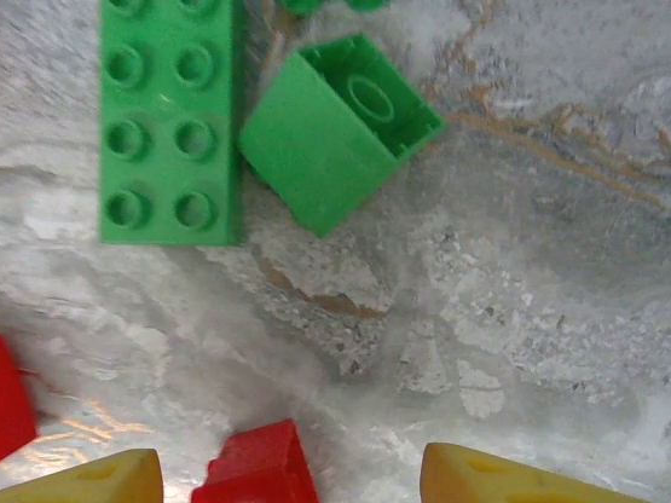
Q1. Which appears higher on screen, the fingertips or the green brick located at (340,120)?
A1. the green brick located at (340,120)

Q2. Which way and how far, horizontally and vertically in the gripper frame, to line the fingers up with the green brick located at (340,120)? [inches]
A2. right 0.4in; up 2.4in

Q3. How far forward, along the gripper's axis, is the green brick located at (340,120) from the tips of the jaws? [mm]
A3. 35mm

